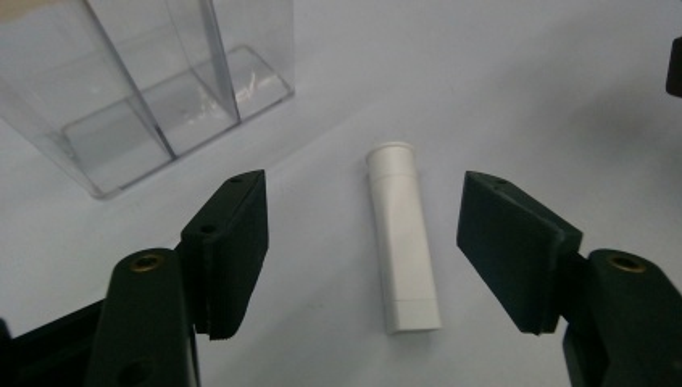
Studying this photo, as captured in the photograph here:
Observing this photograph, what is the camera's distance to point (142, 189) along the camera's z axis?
181 millimetres

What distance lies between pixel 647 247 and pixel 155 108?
262 millimetres

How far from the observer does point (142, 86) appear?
14.6 centimetres

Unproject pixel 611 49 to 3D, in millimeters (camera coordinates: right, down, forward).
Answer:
(212, -113, 272)

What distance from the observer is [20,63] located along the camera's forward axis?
111 millimetres

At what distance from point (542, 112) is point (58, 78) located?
0.258 metres

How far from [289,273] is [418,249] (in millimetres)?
61

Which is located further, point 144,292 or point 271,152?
point 271,152

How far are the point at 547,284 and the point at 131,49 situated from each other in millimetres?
154

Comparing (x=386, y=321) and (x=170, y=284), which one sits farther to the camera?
(x=386, y=321)

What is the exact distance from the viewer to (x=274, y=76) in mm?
197

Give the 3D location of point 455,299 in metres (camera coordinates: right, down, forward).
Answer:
(0.055, 0.050, 0.166)

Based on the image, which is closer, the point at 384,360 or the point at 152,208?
the point at 384,360

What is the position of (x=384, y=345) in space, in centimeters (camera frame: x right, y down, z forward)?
(1.9, 6.7, 15.4)

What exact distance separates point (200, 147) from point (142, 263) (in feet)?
0.449

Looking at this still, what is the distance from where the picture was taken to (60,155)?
0.474 feet

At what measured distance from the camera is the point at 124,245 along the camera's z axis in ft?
0.546

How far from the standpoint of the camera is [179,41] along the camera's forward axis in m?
0.142

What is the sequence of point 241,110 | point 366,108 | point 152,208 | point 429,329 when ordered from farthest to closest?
point 366,108
point 241,110
point 152,208
point 429,329

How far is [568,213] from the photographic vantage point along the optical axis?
0.195m

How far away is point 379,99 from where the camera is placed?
0.225m

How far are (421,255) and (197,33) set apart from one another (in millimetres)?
134

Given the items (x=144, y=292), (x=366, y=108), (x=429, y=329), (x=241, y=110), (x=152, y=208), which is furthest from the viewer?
(x=366, y=108)
